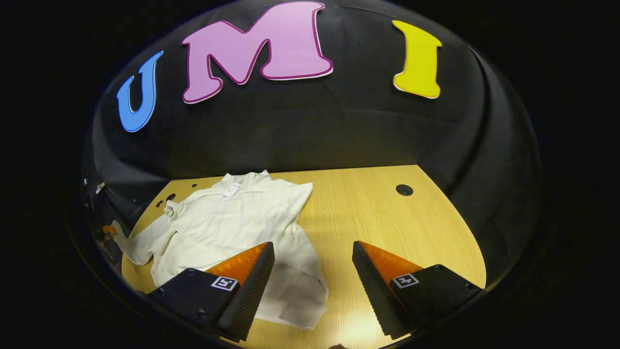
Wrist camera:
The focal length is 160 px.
**How far away does the point at x=237, y=276 sit from the point where this was shot?**
7.9 cm

**How far away does the point at x=252, y=216 sit from the point where this was shot?**
35.0 cm

**From the camera's point of view, which is nearer: the point at x=329, y=224 or the point at x=328, y=247?**
the point at x=328, y=247

**Identify the one closer to the camera: the point at x=314, y=177 or the point at x=329, y=258.**
the point at x=329, y=258

**Next, the distance between the point at x=237, y=276 and the point at x=314, y=177.**
42.5 cm

**What distance separates the point at x=374, y=151 from the camera?**
45.2 cm

**I want to know how far the point at x=329, y=224 is from the point at x=252, y=216.**
18.5 cm

**Estimate, in the real 3D scene, the distance from the point at x=329, y=258 to the point at x=328, y=247.**
2.7 cm

